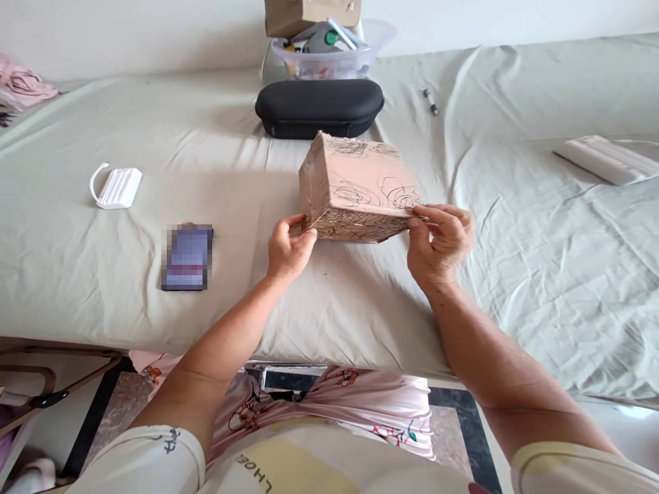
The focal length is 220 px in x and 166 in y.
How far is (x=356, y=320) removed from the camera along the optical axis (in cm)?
35.4

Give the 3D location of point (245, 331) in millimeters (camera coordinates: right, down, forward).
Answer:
(-113, 152, 273)

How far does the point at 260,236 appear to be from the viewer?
1.319 feet

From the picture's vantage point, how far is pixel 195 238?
36.8 centimetres

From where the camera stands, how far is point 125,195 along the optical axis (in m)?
0.397

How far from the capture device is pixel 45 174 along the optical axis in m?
0.416

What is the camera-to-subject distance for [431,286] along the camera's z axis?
0.328 m

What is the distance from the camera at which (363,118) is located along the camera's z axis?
517mm

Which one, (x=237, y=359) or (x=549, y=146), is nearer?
(x=237, y=359)

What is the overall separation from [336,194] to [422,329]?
28.5cm

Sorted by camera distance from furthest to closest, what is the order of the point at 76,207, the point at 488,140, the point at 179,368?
the point at 488,140 > the point at 76,207 > the point at 179,368

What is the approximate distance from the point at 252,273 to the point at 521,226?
48.9 centimetres

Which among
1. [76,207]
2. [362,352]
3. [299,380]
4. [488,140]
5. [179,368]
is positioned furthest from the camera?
[299,380]

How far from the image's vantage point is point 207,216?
16.11 inches

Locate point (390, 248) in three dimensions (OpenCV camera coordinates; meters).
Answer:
(0.102, 0.004, 0.427)

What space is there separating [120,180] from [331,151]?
0.490 metres

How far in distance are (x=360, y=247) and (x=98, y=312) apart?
493mm

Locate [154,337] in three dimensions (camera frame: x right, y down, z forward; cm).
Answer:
(-27.7, 19.4, 28.7)

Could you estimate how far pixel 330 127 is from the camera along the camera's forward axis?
50.6cm

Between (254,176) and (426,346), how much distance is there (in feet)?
1.721

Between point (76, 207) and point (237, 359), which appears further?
point (76, 207)

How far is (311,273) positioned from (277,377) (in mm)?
641

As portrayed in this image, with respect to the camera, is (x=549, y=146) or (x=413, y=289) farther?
(x=549, y=146)
